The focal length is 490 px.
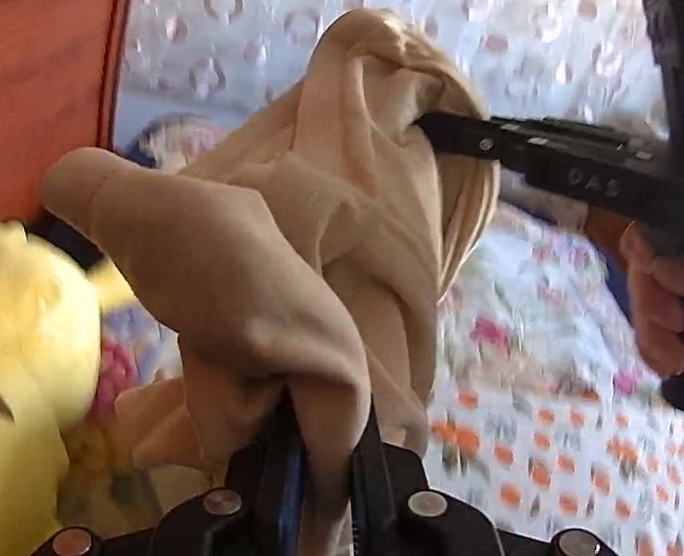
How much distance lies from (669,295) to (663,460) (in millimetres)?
811

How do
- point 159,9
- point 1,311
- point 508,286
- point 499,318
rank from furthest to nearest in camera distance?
1. point 159,9
2. point 508,286
3. point 499,318
4. point 1,311

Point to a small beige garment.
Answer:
(276, 249)

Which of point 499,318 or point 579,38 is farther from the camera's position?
point 579,38

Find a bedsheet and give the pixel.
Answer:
[577,471]

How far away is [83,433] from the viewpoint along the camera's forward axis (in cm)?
47.5

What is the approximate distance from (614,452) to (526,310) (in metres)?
0.370

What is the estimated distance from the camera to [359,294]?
14.1 cm

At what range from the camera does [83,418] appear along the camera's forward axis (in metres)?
0.477

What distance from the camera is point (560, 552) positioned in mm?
66

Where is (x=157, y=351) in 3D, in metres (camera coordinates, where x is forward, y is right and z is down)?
(0.569, -0.225, 0.090)

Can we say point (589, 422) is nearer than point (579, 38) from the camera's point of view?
Yes

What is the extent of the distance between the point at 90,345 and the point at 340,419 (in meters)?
0.455

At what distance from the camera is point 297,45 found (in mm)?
1771

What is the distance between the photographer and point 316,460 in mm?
103

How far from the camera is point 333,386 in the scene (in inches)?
4.17

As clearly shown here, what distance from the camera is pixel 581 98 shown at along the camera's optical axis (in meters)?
1.860

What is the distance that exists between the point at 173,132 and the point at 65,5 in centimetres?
55.6

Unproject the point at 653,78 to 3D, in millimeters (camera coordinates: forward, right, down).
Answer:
(1773, 1412, -910)
